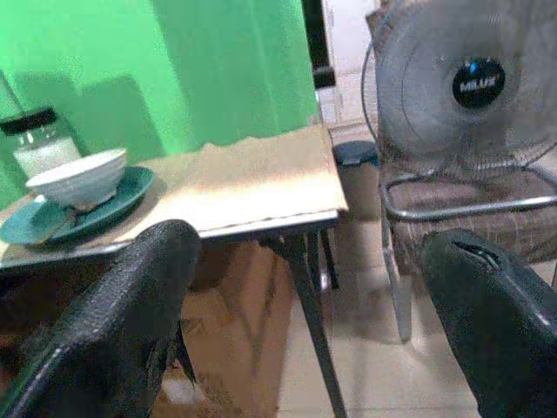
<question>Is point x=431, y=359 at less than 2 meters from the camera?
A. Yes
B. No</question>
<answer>A</answer>
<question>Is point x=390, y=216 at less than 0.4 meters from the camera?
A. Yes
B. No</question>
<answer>B</answer>
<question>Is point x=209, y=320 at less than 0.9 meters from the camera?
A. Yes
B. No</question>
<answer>A</answer>
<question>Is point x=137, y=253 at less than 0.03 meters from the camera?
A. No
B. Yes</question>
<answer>A</answer>
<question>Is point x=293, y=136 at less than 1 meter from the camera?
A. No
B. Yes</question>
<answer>B</answer>
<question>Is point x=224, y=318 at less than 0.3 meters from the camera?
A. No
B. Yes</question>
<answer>A</answer>
